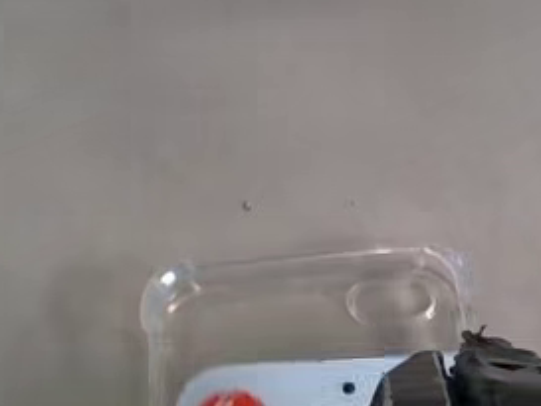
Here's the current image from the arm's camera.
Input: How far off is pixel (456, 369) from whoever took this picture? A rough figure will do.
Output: 82 mm
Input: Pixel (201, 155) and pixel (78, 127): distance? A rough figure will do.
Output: 27 mm
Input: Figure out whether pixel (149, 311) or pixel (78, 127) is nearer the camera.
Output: pixel (149, 311)
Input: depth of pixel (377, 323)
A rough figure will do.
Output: 144 mm
